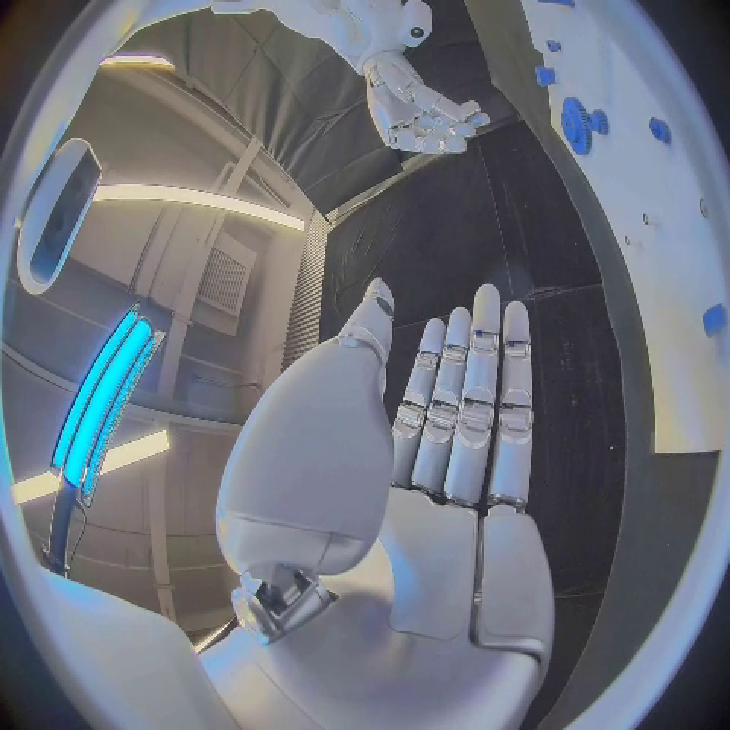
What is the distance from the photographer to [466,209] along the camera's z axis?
2.376ft

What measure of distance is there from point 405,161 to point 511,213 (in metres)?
0.754

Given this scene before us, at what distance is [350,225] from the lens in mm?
1285

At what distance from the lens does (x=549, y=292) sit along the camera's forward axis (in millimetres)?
485

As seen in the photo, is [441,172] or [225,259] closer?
[441,172]

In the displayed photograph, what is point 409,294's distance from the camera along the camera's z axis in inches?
34.07

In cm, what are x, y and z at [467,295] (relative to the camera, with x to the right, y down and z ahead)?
(36.0, -20.4, 68.5)

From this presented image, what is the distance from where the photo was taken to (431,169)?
891 mm

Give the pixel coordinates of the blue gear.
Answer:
(578,120)

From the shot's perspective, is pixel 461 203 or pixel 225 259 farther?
pixel 225 259

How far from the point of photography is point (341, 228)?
4.458ft

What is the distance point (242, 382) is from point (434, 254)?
196.4 centimetres

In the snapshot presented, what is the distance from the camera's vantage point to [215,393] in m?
1.702

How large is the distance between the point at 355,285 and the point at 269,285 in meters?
1.337

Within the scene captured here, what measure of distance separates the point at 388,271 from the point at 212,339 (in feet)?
5.910

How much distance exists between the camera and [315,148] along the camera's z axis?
3.046 feet

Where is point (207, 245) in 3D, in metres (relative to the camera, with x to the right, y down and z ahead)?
(-1.470, -0.889, 1.463)

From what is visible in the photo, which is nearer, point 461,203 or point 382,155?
point 461,203
